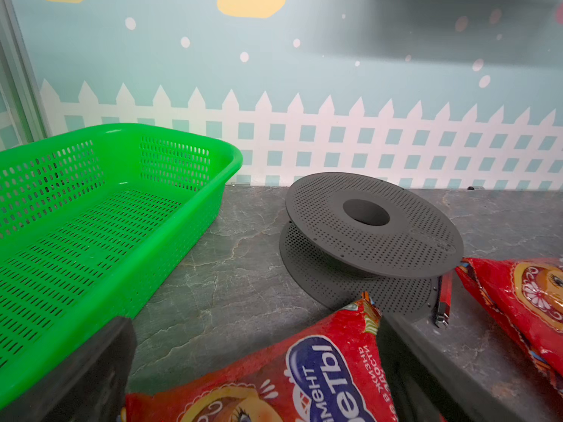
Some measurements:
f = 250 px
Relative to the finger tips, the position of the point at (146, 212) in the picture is higher.
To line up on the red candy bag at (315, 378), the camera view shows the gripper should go down.
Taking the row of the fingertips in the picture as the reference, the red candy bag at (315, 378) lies below it.
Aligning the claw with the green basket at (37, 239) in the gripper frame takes 0.279 m to the left and 0.117 m down.
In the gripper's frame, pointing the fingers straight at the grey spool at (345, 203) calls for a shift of 0.121 m to the right and 0.076 m down.
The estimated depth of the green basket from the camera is 0.331 m.
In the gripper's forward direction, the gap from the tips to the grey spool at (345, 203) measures 0.222 m.
